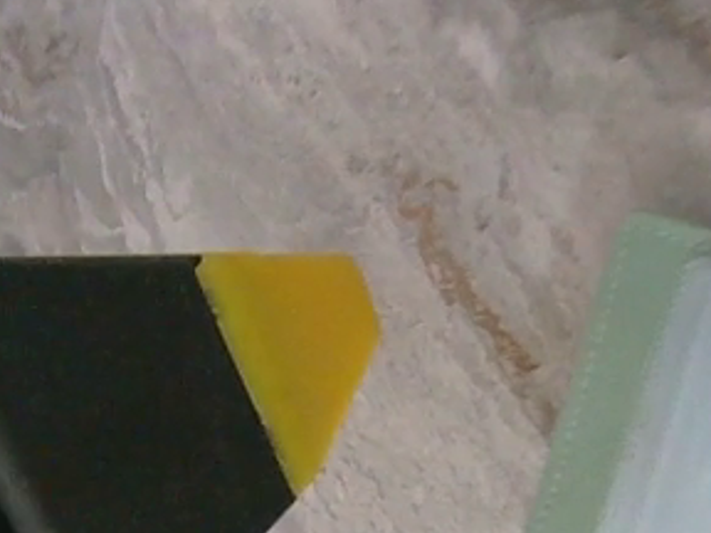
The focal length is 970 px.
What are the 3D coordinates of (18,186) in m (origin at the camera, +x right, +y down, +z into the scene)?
(-0.140, -0.032, 0.422)

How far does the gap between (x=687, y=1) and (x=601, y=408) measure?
0.282 feet

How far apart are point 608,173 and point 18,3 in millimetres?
298

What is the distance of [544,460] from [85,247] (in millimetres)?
223

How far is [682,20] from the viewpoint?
197 millimetres

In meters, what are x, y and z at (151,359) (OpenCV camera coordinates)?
(-0.026, 0.012, 0.125)

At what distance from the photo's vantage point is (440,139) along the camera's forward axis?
0.805 feet

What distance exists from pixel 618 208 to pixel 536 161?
0.081ft

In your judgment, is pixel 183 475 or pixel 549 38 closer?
pixel 183 475

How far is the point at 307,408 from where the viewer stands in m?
0.14

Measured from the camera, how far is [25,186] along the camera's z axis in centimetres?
41.6

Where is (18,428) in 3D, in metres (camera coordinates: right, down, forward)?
(-0.040, 0.020, 0.117)

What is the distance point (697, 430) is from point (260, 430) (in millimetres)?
103

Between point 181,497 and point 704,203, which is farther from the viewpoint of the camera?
point 704,203

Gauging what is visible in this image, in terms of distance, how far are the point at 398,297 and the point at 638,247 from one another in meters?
0.07

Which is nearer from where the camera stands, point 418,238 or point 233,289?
point 233,289

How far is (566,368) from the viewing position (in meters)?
0.21

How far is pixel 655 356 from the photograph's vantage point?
0.20m

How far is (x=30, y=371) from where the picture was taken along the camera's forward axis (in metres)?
0.12

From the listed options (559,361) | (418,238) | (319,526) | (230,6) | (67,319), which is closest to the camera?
(67,319)

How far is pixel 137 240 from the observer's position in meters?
0.35

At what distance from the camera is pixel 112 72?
0.36m

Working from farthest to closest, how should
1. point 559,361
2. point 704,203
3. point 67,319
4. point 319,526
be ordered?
point 319,526 → point 559,361 → point 704,203 → point 67,319
